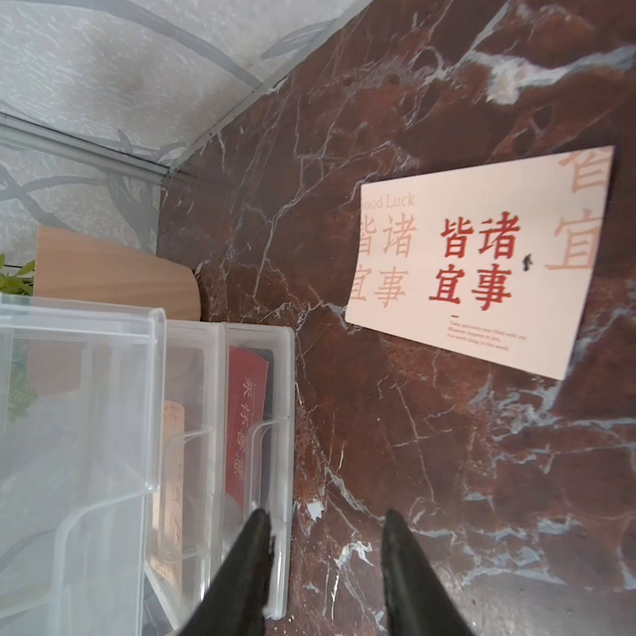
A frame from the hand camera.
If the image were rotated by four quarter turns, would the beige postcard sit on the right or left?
Right.
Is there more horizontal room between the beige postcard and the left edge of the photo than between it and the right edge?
Yes.
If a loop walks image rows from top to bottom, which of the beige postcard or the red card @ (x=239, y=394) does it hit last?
The red card.
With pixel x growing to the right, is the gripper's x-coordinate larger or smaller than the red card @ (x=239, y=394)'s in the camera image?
Larger.
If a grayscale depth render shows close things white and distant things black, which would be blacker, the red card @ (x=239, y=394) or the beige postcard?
The red card.
